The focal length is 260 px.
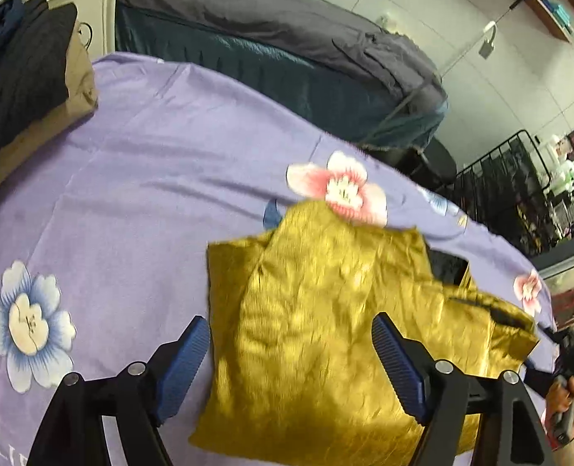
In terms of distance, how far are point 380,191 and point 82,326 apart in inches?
16.81

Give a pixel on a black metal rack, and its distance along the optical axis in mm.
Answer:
[500,184], 883 mm

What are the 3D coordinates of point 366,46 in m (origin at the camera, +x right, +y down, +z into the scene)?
(0.226, -0.549, 0.581)

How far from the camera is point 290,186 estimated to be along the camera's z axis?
12.55 inches

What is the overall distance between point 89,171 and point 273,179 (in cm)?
23.0

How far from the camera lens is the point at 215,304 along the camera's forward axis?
217 millimetres

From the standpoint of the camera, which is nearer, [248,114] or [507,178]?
[248,114]

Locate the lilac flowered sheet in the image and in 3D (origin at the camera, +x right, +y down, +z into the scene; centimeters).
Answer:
[147, 184], at (-15.4, -5.5, 25.1)

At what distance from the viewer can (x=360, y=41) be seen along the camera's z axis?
0.586 metres

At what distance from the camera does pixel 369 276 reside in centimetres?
22.2

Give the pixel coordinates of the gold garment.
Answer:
[334, 334]

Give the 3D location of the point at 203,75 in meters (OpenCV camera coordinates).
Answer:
(-0.130, -0.246, 0.329)

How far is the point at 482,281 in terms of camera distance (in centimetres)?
40.5

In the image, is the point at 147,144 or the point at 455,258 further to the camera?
the point at 455,258

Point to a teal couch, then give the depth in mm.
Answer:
[271, 72], 727 mm

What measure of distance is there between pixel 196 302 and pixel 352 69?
70.4 centimetres

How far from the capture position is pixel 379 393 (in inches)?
5.99

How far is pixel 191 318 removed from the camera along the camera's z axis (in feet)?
0.720

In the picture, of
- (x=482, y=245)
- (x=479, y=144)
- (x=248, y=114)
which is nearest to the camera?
(x=248, y=114)

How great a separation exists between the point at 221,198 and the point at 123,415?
25.0cm

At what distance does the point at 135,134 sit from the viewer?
0.879ft
